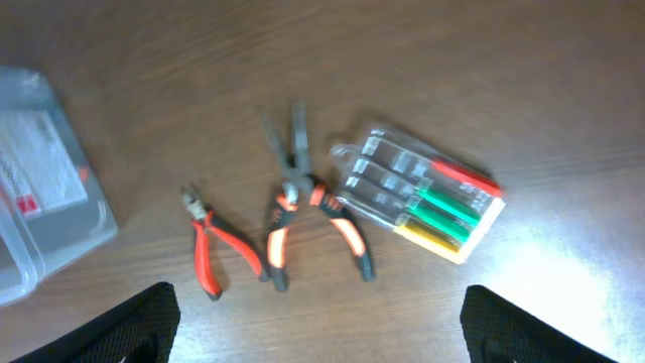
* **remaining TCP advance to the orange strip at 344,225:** 16 cm
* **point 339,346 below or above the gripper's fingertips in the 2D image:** below
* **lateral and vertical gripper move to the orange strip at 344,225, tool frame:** right by 2 cm, then down by 8 cm
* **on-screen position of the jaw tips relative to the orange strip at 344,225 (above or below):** below
